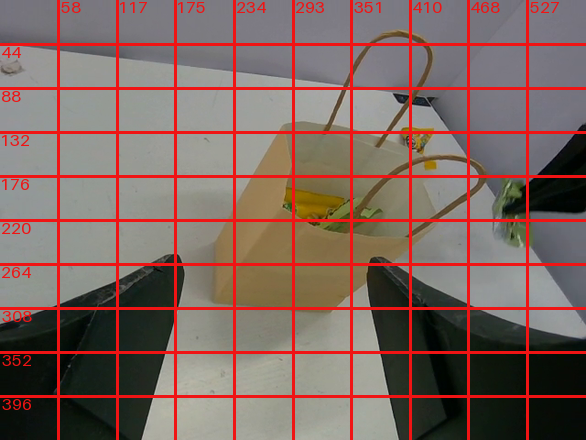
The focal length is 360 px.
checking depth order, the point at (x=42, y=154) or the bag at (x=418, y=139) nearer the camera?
The point at (x=42, y=154).
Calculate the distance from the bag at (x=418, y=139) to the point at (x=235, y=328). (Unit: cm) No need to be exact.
52cm.
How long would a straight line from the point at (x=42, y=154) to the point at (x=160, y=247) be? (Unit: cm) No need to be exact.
18cm.
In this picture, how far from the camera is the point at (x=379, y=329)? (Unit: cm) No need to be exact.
13cm.
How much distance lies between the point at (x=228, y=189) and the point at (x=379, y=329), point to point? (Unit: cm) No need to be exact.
40cm.
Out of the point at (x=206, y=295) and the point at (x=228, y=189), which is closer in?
The point at (x=206, y=295).
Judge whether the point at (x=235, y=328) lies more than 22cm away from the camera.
Yes.
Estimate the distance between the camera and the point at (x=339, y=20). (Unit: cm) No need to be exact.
64cm.
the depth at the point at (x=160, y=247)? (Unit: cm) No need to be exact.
42cm.
